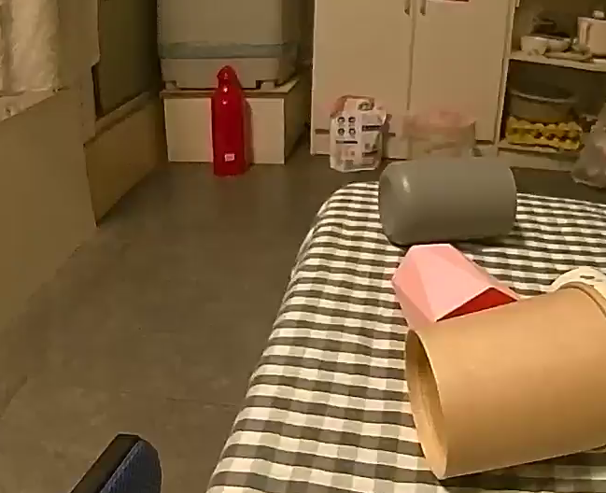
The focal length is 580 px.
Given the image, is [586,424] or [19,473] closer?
[586,424]

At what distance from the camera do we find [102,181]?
5.598ft

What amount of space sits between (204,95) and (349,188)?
5.108 feet

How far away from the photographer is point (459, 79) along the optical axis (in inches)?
75.85

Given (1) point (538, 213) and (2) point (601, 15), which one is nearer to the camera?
(1) point (538, 213)

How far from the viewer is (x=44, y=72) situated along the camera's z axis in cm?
118.5

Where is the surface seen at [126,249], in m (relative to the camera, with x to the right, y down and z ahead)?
(-0.483, 0.005, 1.518)

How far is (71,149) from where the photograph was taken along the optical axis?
4.811 ft

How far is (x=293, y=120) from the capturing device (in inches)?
82.46

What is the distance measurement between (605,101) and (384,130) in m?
0.912

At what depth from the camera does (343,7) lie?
1889 mm

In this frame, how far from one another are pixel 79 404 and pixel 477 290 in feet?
3.000

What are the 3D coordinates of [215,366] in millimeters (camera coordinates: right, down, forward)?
(-174, 230, 1094)

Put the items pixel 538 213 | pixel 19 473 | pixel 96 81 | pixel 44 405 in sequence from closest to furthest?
pixel 538 213 < pixel 19 473 < pixel 44 405 < pixel 96 81

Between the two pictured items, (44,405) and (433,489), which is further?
(44,405)

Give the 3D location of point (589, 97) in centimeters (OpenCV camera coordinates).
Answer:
(110.7, -60.7, 201.1)

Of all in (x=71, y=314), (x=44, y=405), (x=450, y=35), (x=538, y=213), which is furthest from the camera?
(x=450, y=35)

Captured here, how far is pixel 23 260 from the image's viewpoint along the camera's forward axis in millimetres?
1283

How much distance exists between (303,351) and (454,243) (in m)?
0.188

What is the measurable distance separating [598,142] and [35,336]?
6.201 ft

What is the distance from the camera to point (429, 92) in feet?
6.464

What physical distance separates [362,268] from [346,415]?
15.6 centimetres

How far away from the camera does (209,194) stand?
1.842 metres
